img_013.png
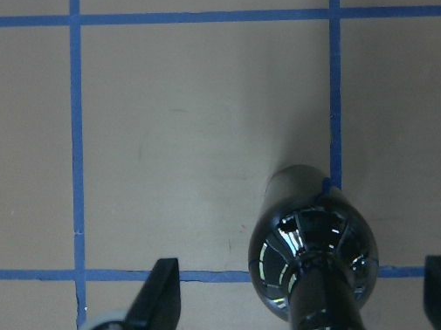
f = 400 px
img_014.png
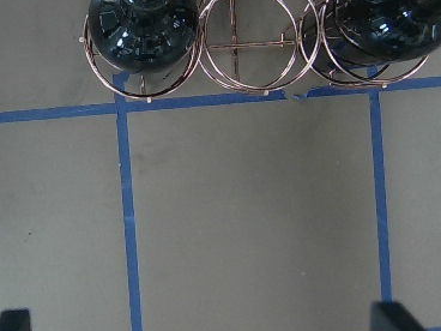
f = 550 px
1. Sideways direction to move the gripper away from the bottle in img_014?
Right.
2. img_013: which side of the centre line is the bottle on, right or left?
Right.
